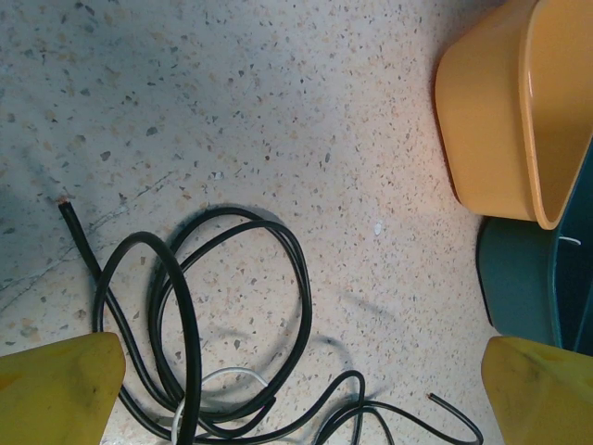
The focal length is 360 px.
Quick sanity check: is the yellow bowl at 513,88 closer than 0.4 meters to the end effector tips?
=> Yes
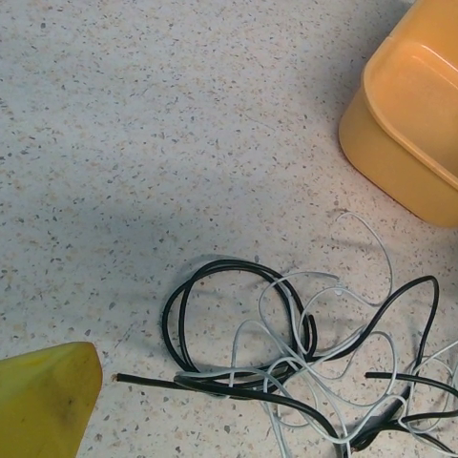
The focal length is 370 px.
Quick sanity check: is the orange bin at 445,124 closer than 0.23 meters to the end effector tips?
=> No
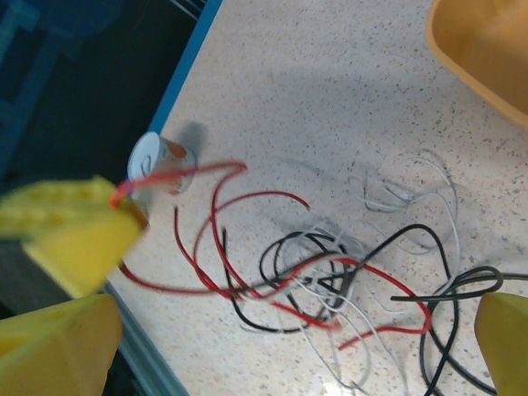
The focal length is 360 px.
Quick sanity check: is the orange tray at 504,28 closer than 0.4 meters to the end effector tips?
=> Yes
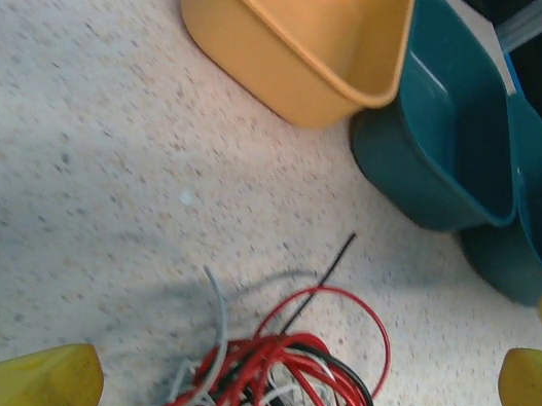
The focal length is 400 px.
Quick sanity check: is the orange bin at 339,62 closer than 0.14 meters to the end effector tips?
=> No
